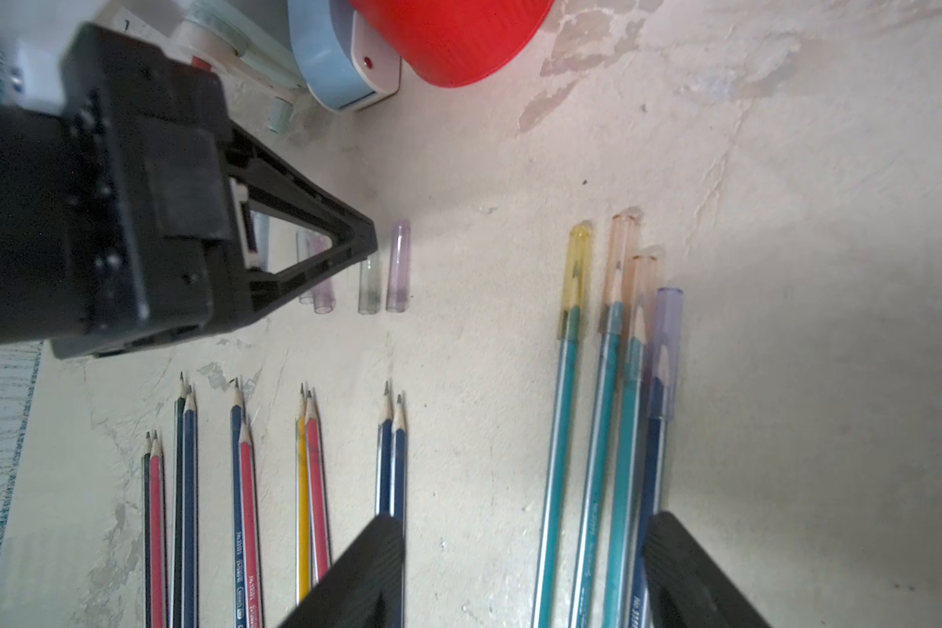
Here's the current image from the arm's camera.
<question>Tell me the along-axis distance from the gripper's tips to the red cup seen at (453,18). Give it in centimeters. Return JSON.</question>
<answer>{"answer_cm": 17}</answer>
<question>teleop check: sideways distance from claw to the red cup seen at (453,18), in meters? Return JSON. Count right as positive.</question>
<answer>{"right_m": -0.04}</answer>
